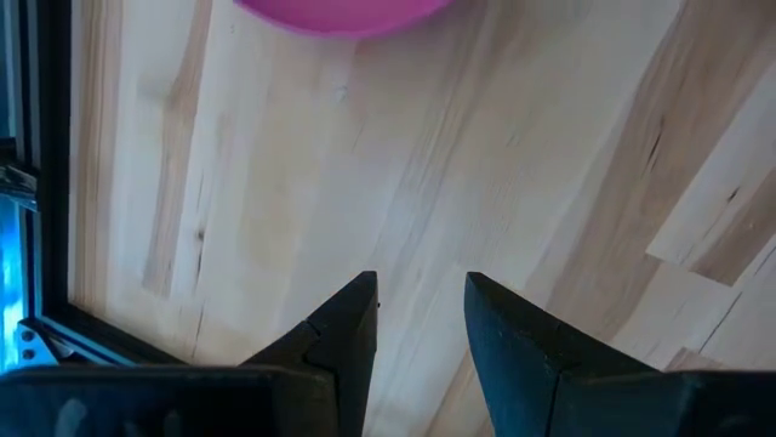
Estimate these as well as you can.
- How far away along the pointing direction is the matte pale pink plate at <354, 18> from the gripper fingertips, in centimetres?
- 10.7 cm.
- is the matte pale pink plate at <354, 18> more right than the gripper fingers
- No.
